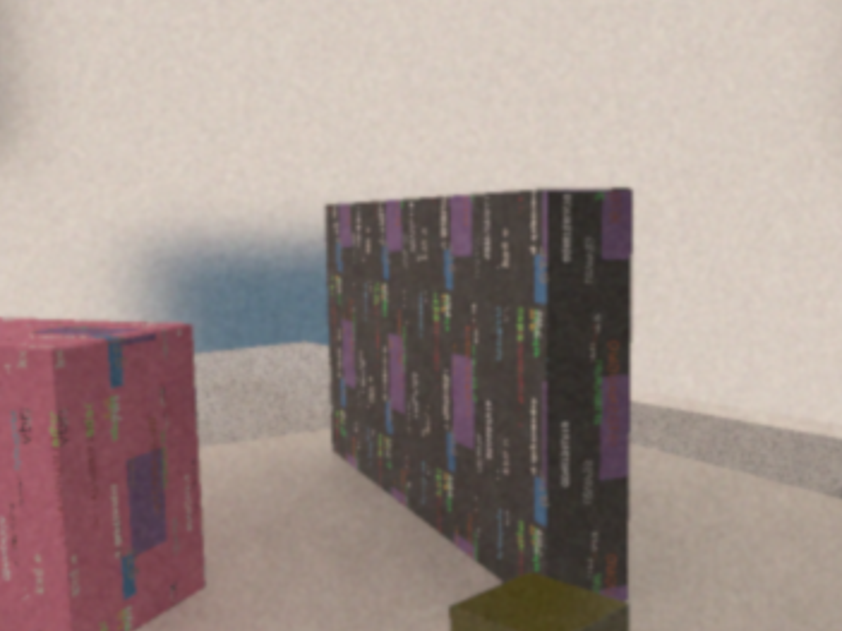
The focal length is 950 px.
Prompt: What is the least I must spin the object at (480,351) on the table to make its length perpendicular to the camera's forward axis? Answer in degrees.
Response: 68 deg

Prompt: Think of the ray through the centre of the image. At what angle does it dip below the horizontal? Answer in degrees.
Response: 6 deg

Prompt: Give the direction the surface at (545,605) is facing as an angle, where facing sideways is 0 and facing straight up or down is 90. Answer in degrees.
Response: 90 deg

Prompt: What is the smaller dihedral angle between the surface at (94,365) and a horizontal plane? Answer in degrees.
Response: 90 deg

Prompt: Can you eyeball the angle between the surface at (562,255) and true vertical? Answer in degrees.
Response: 0 deg

